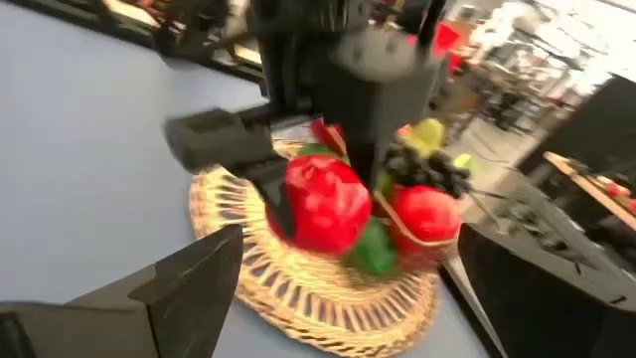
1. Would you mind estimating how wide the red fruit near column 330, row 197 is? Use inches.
Approximately 2.2 in.
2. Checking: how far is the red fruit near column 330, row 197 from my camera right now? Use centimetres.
The camera is 21.2 cm from the red fruit near column 330, row 197.
